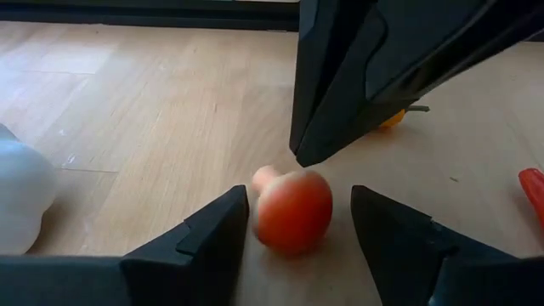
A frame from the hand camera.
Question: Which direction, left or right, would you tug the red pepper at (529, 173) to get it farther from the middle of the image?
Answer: Right.

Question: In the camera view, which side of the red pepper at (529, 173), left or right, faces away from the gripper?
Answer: Right.

